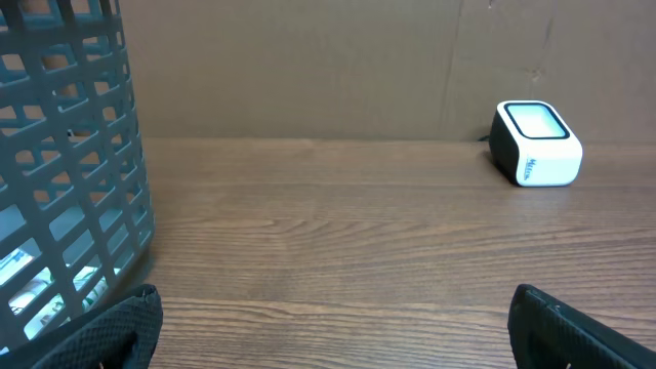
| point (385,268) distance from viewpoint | 34 cm. |
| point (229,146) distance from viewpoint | 59 cm. |
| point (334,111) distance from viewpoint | 60 cm. |
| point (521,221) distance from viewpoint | 40 cm. |
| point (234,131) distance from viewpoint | 63 cm. |
